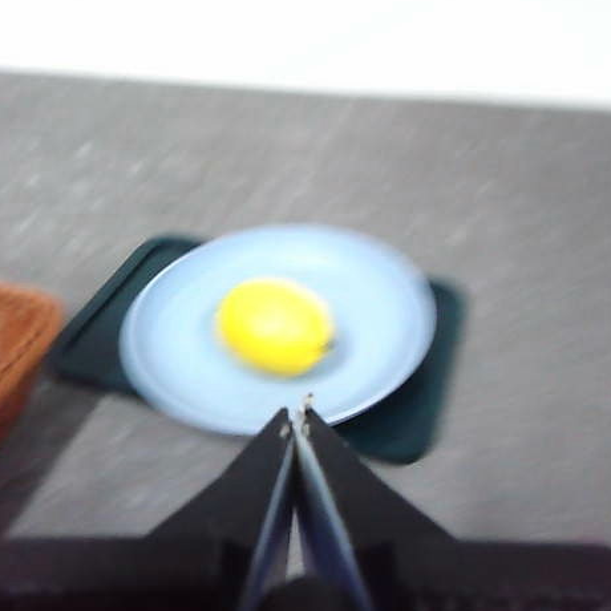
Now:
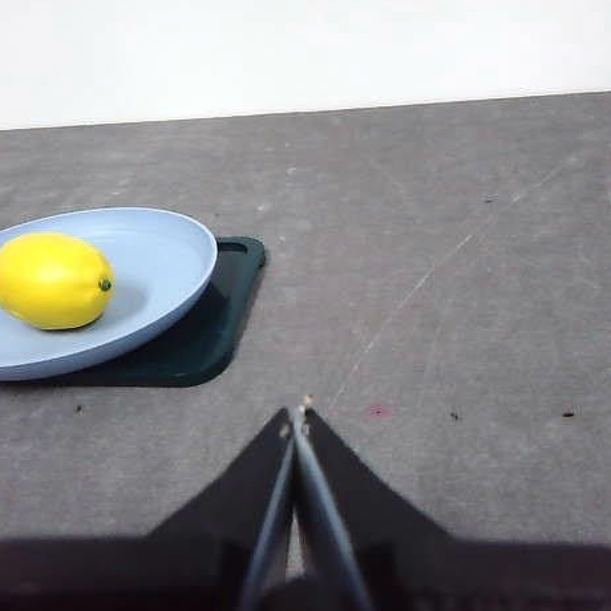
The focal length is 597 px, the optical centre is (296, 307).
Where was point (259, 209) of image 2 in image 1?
[454, 238]
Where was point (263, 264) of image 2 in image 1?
[464, 320]
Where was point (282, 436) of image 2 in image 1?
on the gripper
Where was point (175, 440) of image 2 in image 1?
hidden
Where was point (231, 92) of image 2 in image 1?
[421, 72]
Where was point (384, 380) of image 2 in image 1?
[601, 503]
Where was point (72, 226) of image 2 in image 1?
[275, 244]
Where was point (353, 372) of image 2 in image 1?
[568, 485]
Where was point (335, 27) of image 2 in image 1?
[554, 17]
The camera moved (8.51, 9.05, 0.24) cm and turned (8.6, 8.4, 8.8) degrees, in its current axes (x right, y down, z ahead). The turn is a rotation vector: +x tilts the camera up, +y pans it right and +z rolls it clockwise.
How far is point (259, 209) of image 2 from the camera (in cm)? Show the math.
Same point in image 1: (454, 238)
Lens distortion: small
Corrected for the turn = (454, 238) rotated by (-8.6, -8.4, -8.8) degrees = (357, 312)
Parallax in y = 312 - 209 = 103 px
Pixels from centre = 312 - 307 = 5 px
Depth = (focal length * move down - pixels from centre * move ahead) / parallax = (597 * 9.05 - 5 * 0.24) / 103 = (5402.85 - 1.2) / 103 = 5401.65 / 103 = 52.4 cm
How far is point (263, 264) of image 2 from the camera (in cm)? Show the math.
Same point in image 1: (464, 320)
Lens distortion: small
Corrected for the turn = (464, 320) rotated by (-8.6, -8.4, -8.8) degrees = (381, 390)
Parallax in y = 390 - 264 = 126 px
Pixels from centre = 390 - 307 = 83 px
Depth = (focal length * move down - pixels from centre * move ahead) / parallax = (597 * 9.05 - 83 * 0.24) / 126 = (5402.85 - 19.92) / 126 = 5382.93 / 126 = 42.7 cm
